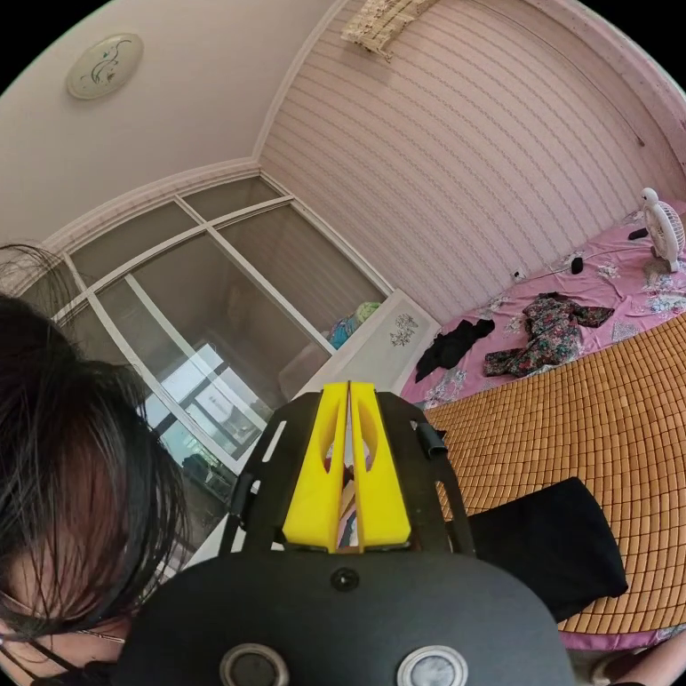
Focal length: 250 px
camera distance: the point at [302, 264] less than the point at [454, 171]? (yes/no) no
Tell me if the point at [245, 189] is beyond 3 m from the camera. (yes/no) no
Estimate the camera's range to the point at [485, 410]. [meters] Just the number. 0.90
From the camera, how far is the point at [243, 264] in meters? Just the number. 1.57
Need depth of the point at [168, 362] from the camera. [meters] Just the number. 1.10
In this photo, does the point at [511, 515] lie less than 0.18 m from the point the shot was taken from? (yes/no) no
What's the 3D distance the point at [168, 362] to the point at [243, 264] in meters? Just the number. 0.81
